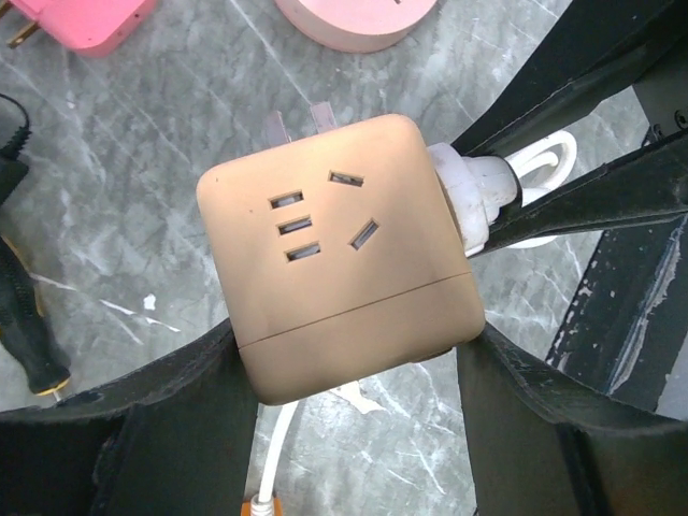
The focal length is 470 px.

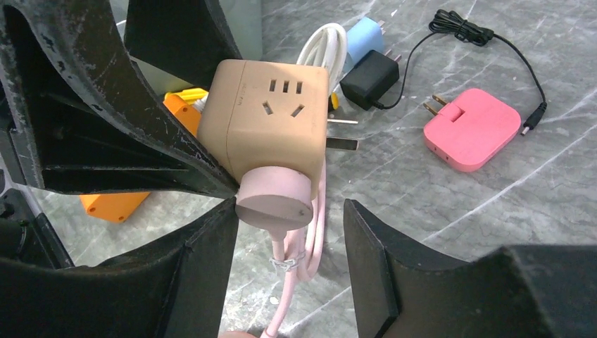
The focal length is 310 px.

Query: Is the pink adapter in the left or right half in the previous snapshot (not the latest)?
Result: left
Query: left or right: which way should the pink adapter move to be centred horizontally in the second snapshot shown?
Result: left
